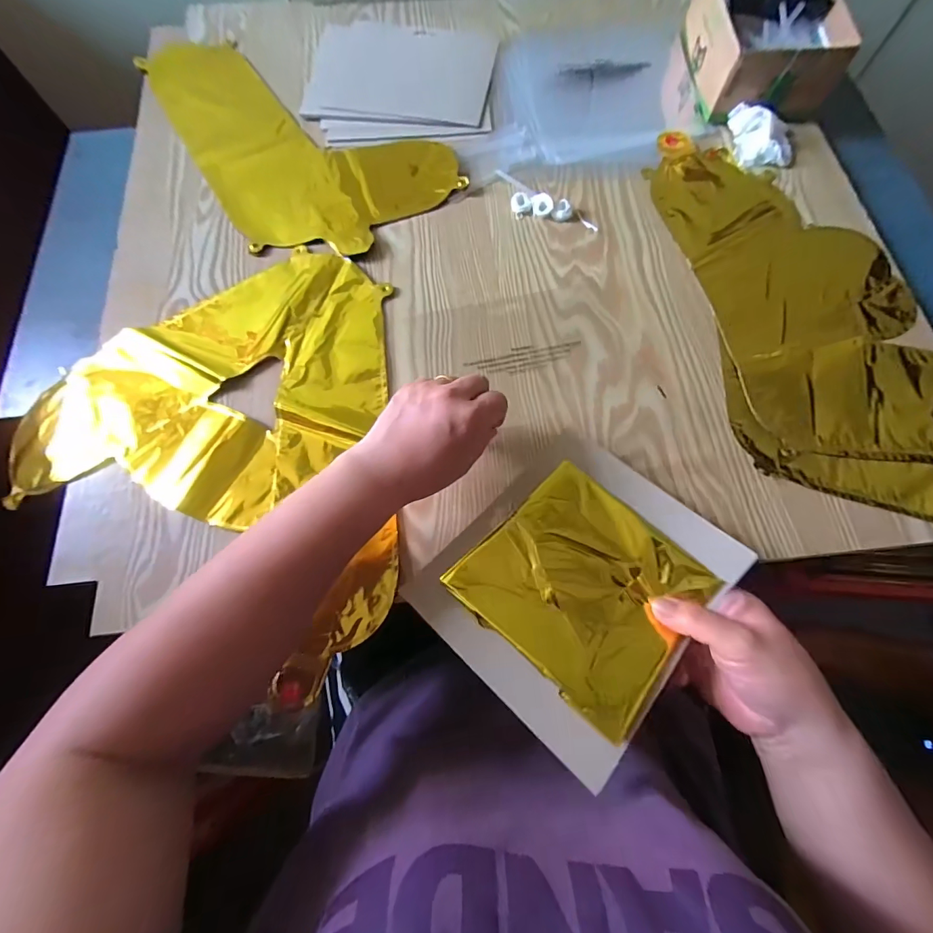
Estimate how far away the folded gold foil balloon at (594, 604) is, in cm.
29.9
